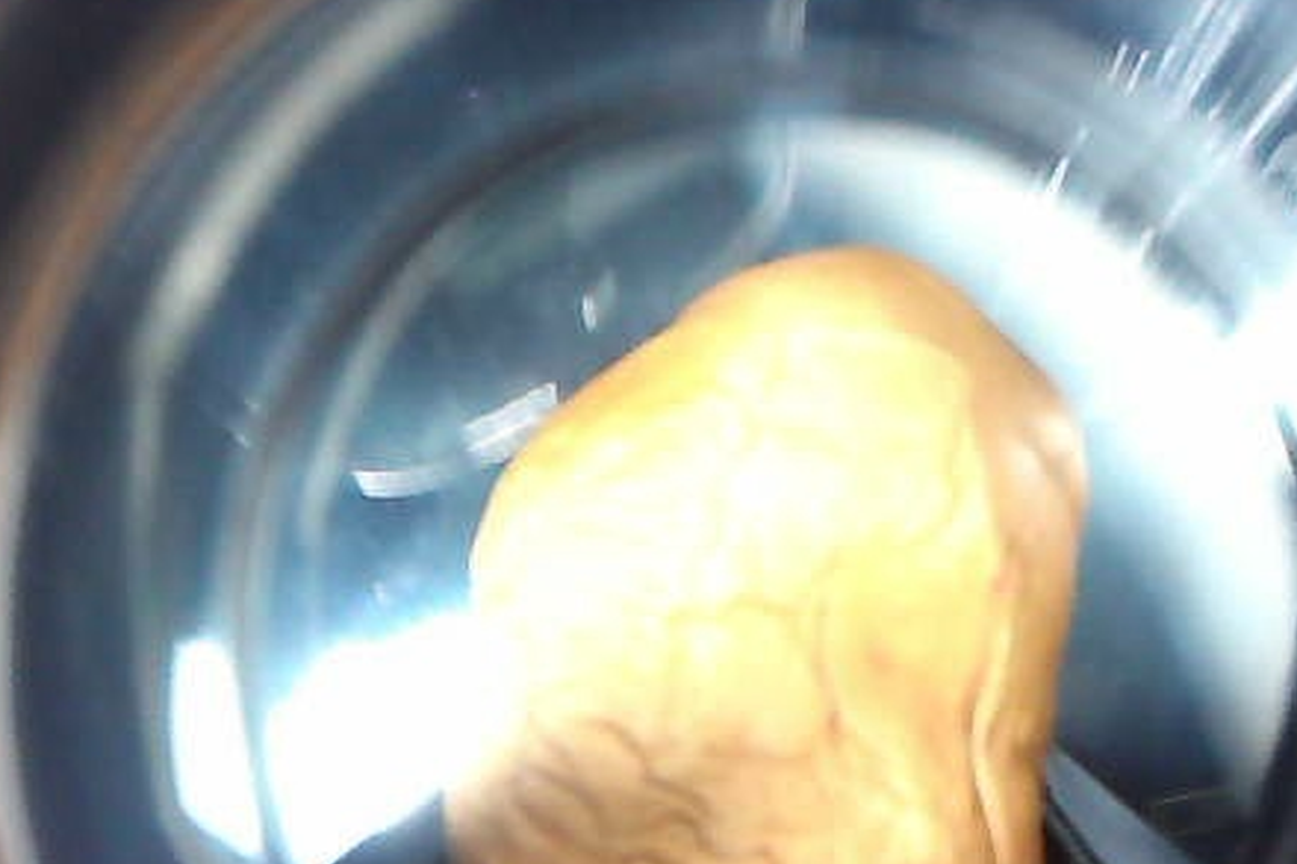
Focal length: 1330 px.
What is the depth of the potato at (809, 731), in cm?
10.1
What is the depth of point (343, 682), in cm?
16.4
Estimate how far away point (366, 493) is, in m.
0.17
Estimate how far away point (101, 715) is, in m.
0.16
